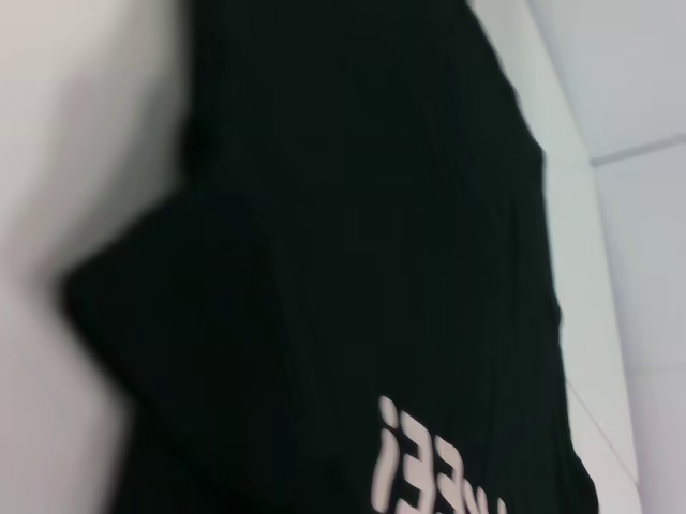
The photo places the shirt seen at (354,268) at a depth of 29.8 cm.
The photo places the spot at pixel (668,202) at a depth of 99.3 cm.
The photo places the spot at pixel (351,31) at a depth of 36.0 cm.
